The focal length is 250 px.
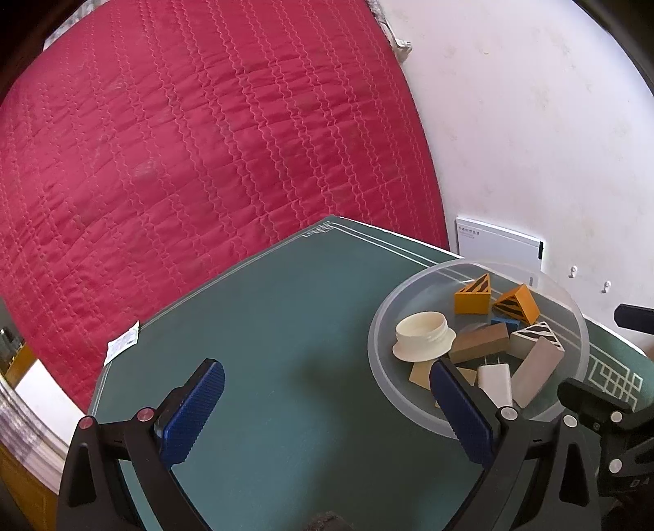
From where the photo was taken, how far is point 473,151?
2.210ft

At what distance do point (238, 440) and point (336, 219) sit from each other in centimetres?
56.9

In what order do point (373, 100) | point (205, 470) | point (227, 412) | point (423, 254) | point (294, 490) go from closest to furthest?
point (294, 490)
point (205, 470)
point (227, 412)
point (423, 254)
point (373, 100)

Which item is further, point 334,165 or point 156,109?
point 334,165

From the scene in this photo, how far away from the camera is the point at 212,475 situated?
0.180 metres

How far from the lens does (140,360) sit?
0.404 meters

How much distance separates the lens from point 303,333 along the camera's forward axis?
0.326 meters

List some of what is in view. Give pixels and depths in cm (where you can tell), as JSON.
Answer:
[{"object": "clear plastic bowl", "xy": [382, 323]}, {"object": "white box", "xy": [499, 245], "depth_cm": 78.1}, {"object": "white block", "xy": [496, 382], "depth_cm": 15.6}, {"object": "small paper slip", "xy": [122, 341], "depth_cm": 49.9}, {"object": "cream screw lid", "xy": [423, 336], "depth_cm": 20.8}, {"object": "green table mat", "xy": [278, 311], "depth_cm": 38.9}]

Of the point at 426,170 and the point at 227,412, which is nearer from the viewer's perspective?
the point at 227,412

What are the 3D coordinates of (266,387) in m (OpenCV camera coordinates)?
(-0.071, 0.116, 0.267)

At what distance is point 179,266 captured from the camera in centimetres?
59.8

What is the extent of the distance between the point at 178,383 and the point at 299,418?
223 mm

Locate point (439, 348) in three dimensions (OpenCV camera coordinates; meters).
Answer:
(0.097, 0.054, 0.202)

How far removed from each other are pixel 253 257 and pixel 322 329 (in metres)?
0.391

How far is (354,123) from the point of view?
0.672 meters

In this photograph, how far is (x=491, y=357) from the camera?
0.641 ft

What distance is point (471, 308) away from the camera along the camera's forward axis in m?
0.249

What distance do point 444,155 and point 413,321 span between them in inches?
33.68
